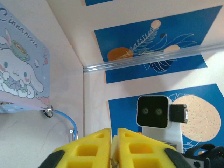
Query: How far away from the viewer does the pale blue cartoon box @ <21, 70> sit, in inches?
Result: About 7.8 in from the camera.
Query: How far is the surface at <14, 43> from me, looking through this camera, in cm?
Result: Somewhere near 19.3 cm.
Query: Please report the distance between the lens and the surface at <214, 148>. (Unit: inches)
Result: 7.9 in, roughly.
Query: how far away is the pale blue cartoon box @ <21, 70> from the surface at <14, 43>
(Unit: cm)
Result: I'd say 3.8 cm.
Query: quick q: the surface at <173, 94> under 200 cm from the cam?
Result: yes
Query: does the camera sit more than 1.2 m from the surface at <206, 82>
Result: no
